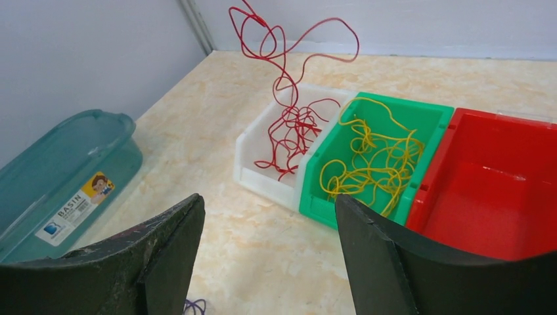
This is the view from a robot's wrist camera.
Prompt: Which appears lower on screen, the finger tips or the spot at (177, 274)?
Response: the spot at (177, 274)

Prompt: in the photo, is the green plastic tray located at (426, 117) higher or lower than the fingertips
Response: higher

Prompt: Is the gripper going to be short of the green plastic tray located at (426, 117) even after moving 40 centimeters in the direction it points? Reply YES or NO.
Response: NO

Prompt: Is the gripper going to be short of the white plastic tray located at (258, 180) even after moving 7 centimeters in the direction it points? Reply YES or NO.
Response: YES

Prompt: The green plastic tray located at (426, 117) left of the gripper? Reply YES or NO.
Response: NO

